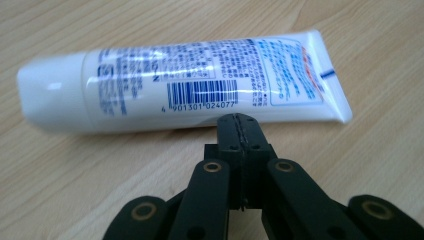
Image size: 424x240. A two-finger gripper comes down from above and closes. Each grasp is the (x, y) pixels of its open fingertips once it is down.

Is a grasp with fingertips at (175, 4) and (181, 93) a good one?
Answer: No

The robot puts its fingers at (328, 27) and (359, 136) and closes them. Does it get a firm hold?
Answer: No

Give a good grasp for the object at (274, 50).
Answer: [[200, 156], [201, 34]]

